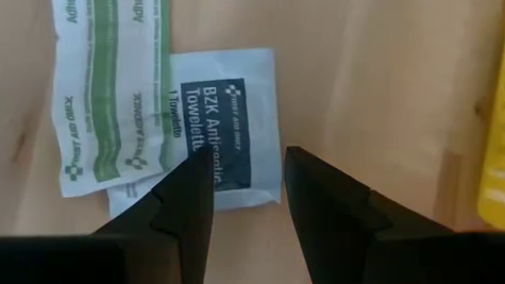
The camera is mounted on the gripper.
### The arm sets a ruler down so it separates the blue-centred towelette packet at (232, 126) from the green bandage strip at (111, 57). Which side of the ruler is the blue-centred towelette packet at (232, 126) on in the image, right or left?
right

### If the arm picks up the blue-centred towelette packet at (232, 126) and sets it down on the green bandage strip at (111, 57), is its sideways motion in the image rightward?
no

